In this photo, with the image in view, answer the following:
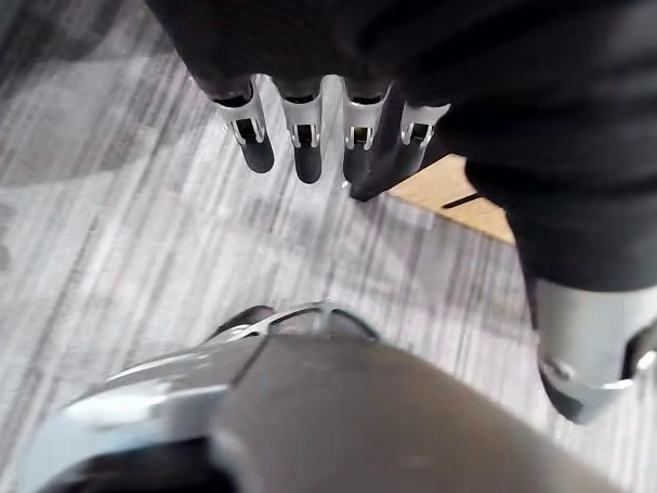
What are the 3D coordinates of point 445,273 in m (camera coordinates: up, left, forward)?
(-0.055, -0.237, 0.650)

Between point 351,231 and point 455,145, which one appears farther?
point 351,231

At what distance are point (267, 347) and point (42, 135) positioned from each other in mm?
531

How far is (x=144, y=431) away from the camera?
0.12 m

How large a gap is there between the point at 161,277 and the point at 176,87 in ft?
1.01

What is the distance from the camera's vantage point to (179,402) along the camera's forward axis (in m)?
0.11

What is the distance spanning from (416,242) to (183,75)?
49.8 cm

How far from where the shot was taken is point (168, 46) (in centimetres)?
55.0

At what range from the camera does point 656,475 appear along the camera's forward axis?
0.77 meters

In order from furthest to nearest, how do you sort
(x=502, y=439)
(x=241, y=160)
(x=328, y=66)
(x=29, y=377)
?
(x=241, y=160), (x=29, y=377), (x=502, y=439), (x=328, y=66)

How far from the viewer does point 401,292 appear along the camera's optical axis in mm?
611

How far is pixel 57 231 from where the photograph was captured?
18.01 inches

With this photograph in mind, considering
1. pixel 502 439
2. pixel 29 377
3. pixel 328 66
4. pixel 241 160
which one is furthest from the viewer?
pixel 241 160

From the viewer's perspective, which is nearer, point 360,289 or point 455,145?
point 455,145

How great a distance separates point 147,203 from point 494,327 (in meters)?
0.68

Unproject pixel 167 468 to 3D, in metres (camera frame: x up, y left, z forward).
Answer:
(-0.065, 0.047, 0.095)

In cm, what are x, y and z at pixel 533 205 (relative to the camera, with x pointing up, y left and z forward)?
(1.0, -5.1, 7.9)

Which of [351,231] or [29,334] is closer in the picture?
[29,334]

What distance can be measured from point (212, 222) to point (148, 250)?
9.8 cm

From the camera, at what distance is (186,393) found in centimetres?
11.2

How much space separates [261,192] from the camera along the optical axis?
0.55 m

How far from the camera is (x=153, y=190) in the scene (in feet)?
1.65

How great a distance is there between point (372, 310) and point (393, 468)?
0.51 metres
